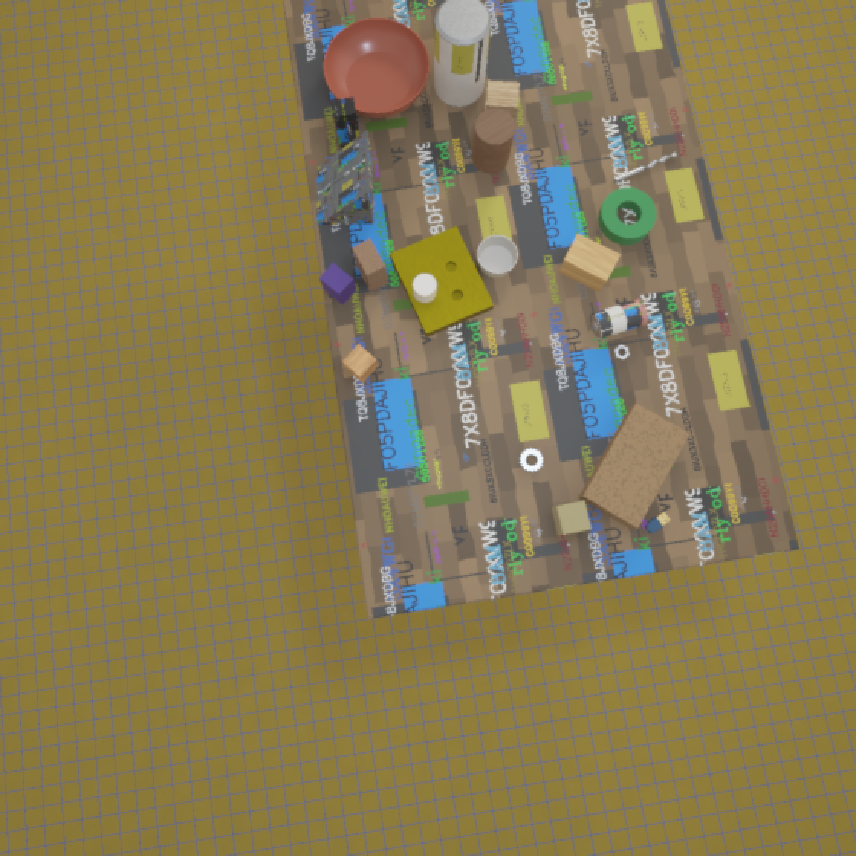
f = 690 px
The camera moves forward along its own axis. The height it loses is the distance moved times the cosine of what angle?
approximately 10°
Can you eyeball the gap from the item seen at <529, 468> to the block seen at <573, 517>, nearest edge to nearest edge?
approximately 4.7 cm
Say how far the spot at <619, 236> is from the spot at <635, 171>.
approximately 9.9 cm
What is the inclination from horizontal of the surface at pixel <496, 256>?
approximately 0°
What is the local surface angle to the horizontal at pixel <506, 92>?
approximately 0°
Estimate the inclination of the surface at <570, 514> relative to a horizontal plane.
approximately 0°
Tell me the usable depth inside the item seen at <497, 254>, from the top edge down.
approximately 2.0 cm
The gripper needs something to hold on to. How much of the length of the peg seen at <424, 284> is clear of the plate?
approximately 2.4 cm
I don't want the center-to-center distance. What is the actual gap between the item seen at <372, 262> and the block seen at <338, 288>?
approximately 1.5 cm
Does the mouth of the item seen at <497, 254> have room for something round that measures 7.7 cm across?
no
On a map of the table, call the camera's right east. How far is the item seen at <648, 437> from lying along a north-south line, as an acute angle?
approximately 32°
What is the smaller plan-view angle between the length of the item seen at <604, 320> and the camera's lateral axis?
approximately 18°
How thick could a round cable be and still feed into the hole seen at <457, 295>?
approximately 1.4 cm
